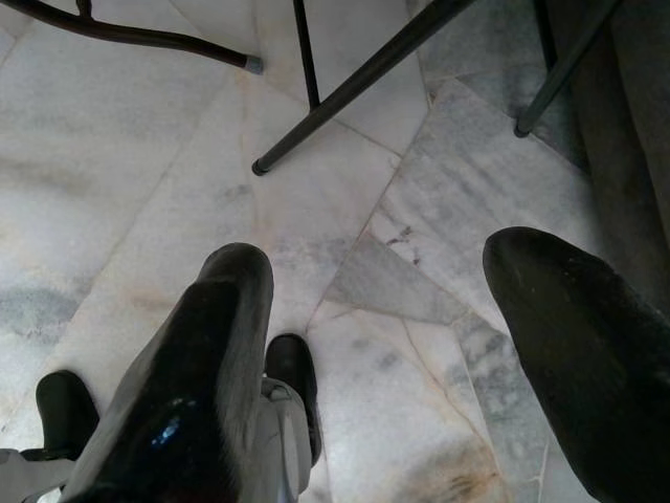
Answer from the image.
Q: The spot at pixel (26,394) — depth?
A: 61.8 centimetres
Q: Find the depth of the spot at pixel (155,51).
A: 67.1 centimetres
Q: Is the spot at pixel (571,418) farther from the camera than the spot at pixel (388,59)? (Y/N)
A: N
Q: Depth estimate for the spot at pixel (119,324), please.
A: 63.3 centimetres
